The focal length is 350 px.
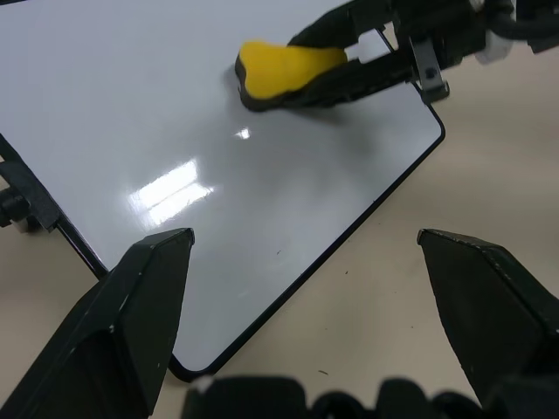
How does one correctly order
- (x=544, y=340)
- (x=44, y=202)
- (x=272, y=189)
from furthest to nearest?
(x=272, y=189) → (x=44, y=202) → (x=544, y=340)

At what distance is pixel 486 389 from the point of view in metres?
0.07

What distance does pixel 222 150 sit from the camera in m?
0.19

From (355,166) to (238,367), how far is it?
14.4 cm

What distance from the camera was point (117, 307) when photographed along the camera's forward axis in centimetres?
6.1

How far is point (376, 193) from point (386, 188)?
0.034 feet

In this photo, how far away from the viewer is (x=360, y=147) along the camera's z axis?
0.777ft

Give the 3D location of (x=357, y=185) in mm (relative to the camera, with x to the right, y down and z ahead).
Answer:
(52, -17, 228)

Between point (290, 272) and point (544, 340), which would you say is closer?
point (544, 340)

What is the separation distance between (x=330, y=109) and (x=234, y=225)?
10.8cm

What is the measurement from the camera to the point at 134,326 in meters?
0.06

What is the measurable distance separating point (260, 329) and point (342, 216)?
3.41 inches

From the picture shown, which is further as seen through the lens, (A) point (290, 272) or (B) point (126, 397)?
(A) point (290, 272)

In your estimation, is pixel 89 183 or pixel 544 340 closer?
pixel 544 340

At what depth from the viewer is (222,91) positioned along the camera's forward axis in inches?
7.82

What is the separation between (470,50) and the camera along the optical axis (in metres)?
0.18

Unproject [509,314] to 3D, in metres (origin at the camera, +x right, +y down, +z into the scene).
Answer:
(0.045, 0.020, 0.066)

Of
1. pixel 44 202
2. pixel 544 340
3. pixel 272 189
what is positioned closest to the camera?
pixel 544 340

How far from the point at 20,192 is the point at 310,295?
0.474 feet

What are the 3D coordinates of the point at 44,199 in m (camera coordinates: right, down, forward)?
(-0.097, -0.005, 0.141)

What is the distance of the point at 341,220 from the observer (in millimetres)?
216

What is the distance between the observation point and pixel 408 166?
256 millimetres
